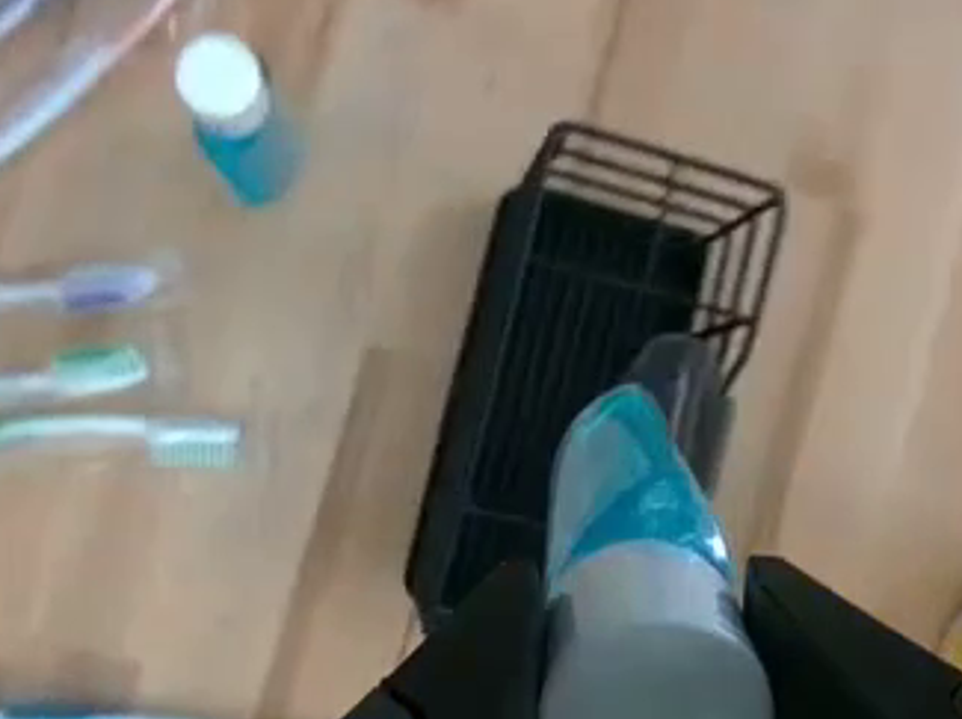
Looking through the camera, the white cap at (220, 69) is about 265 mm away.
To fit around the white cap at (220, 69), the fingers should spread 25 mm.
